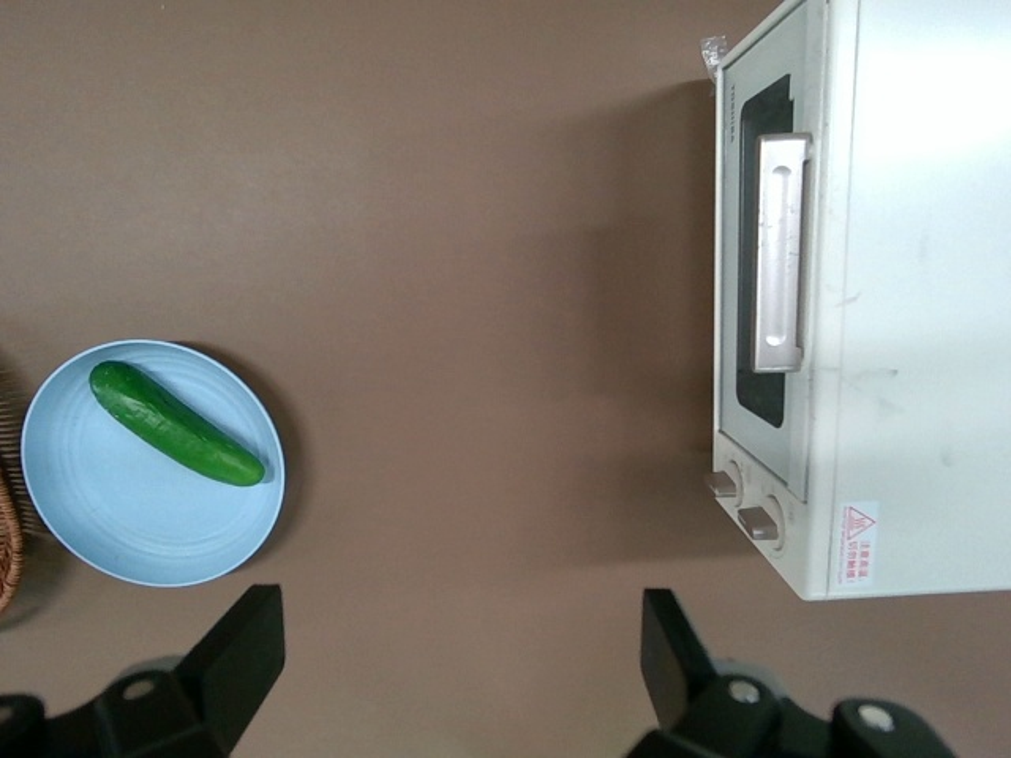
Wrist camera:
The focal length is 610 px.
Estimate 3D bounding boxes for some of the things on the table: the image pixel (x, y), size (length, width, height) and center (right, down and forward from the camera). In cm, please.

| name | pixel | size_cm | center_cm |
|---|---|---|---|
| light blue plate | [117, 504] | [22.4, 21.6, 2.2] | [-31.2, 7.8, 54.6] |

